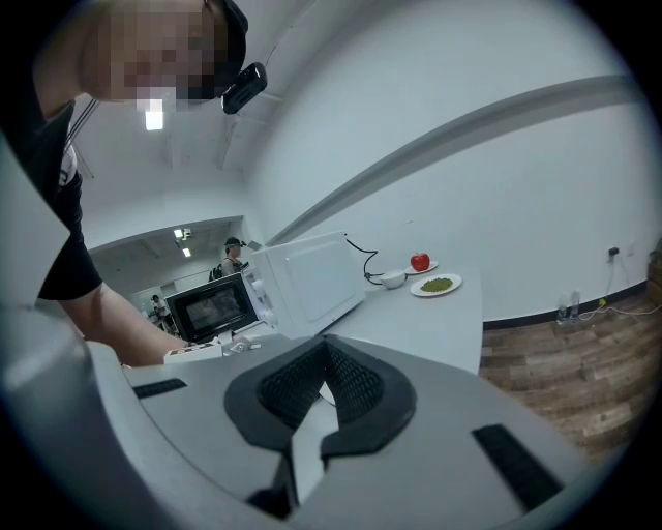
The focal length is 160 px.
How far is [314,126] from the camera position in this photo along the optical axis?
1.285 metres

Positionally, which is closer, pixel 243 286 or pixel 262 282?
pixel 262 282

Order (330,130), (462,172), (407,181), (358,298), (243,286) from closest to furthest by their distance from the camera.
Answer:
(358,298), (243,286), (462,172), (407,181), (330,130)

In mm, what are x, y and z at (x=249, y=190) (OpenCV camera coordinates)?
(-1496, -1319, 2662)

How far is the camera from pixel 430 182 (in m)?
0.923

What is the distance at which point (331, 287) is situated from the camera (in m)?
0.435

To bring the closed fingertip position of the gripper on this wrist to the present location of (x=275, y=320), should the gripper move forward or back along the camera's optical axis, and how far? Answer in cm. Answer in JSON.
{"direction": "forward", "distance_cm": 24.6}

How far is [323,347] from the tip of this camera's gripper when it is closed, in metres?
0.010

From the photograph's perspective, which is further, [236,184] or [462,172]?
[236,184]

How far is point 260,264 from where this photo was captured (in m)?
0.332

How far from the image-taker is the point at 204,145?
6.278ft

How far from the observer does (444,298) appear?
344 mm

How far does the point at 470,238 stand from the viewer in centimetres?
85.4

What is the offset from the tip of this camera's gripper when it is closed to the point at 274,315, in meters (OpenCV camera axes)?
(-0.119, 0.076, 0.238)

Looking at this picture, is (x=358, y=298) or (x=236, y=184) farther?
(x=236, y=184)

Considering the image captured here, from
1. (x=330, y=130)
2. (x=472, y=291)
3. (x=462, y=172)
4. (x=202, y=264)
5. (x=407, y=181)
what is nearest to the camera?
(x=472, y=291)

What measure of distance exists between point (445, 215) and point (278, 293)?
1166mm

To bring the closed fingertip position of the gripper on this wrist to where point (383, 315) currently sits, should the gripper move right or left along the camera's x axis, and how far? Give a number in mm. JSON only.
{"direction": "right", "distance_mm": 154}

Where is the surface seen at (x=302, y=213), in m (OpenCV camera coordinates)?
(-0.306, -0.551, 1.799)

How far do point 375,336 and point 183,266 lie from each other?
17.829ft

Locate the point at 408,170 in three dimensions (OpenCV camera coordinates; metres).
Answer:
(0.592, -0.668, 0.998)

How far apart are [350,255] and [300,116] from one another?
182.4 centimetres

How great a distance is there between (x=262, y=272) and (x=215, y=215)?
2827 mm

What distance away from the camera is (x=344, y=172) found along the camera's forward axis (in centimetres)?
125.0

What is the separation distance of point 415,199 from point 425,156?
31.8 cm

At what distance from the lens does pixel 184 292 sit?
0.512 m

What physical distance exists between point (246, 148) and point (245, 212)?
118.0 cm
